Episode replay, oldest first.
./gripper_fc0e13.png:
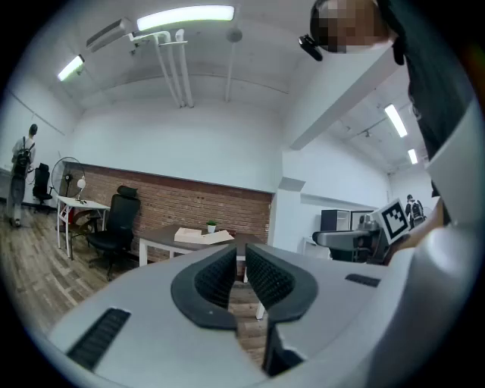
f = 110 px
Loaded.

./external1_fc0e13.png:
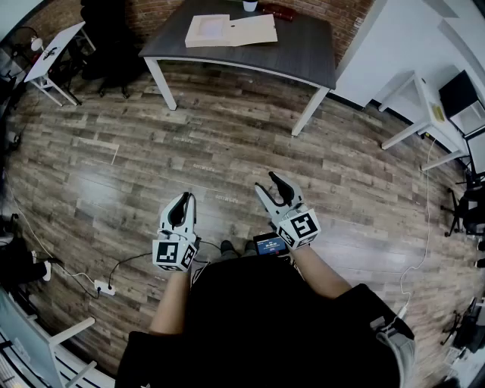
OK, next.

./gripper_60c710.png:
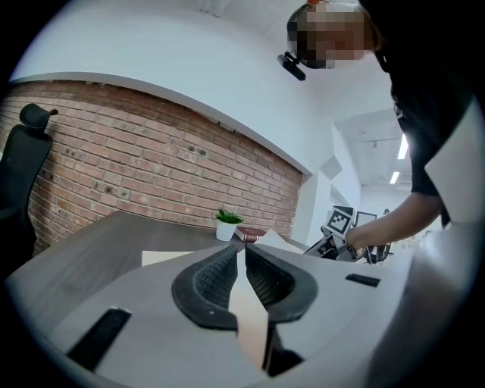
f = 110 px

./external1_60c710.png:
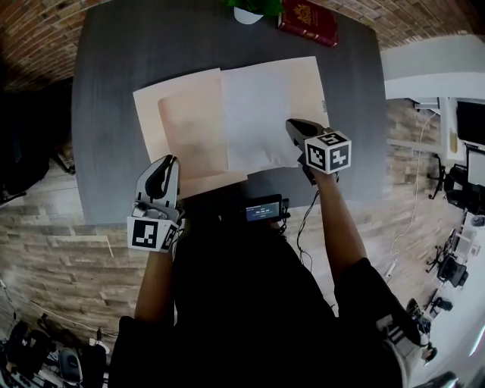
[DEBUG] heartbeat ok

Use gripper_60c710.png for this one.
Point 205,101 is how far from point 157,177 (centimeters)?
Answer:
50
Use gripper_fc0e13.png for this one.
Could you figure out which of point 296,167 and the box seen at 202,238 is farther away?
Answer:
point 296,167
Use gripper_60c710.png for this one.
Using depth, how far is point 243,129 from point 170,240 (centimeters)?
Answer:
75
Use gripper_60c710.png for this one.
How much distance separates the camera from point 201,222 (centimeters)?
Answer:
68
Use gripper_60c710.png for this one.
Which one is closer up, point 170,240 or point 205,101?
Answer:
point 170,240
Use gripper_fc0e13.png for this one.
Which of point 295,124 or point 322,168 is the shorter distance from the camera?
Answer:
point 295,124
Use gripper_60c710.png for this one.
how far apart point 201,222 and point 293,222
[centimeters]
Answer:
98
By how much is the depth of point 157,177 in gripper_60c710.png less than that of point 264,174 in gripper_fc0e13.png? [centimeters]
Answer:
121
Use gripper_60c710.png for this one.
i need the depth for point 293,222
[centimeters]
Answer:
119
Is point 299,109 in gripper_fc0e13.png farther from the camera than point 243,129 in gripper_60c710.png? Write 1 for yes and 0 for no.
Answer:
1
